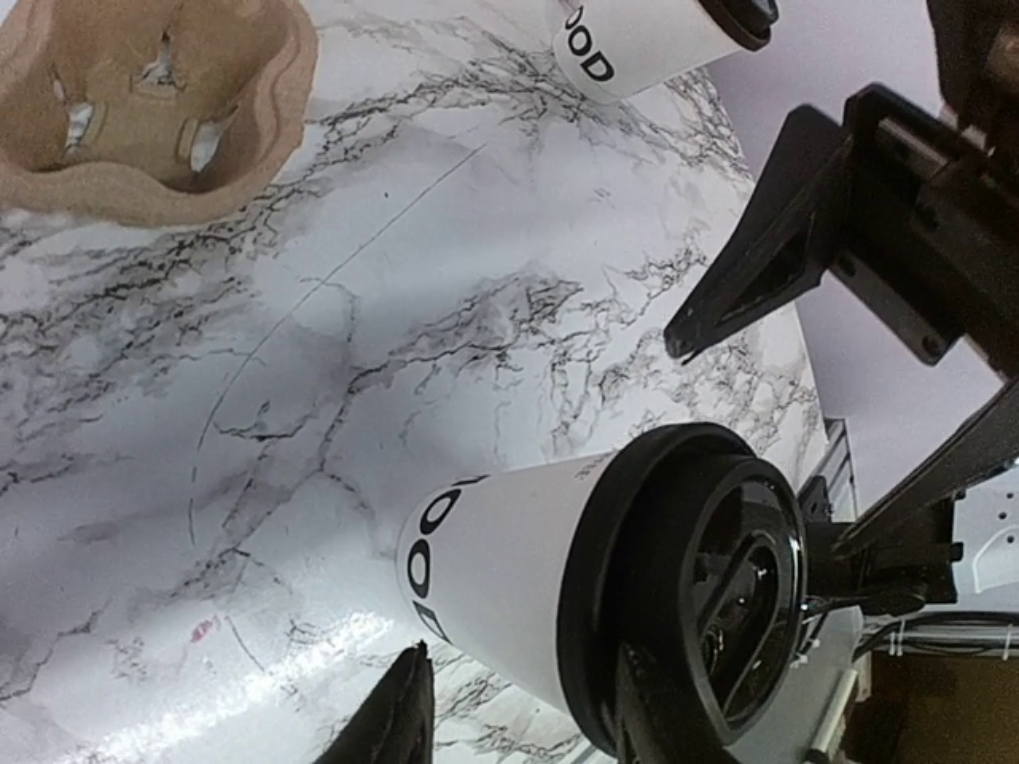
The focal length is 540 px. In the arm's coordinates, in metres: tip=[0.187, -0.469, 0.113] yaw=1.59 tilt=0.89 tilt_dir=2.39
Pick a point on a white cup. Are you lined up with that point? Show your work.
White cup: pixel (616, 48)
Spot straight below the gripper: (332, 586)
Gap right in the picture ~ 0.124 m
Gap up in the picture ~ 0.270 m
Picture right, in the arm's axes = (cos(yaw), sin(yaw)) = (cos(1.59), sin(1.59)) = (-0.019, 1.000)
Picture up, in the arm's axes = (-sin(yaw), cos(yaw)) = (-1.000, -0.019)
Move = gap right * picture right + gap up * picture up = 0.124 * (-0.019, 1.000) + 0.270 * (-1.000, -0.019) = (-0.272, 0.119) m
New position = tip + move = (0.187, -0.469) + (-0.272, 0.119) = (-0.085, -0.350) m
Distance to move = sqrt((-0.272)**2 + 0.119**2) = 0.297 m
Lined up (within 0.02 m)? 0.297 >= 0.02, so no
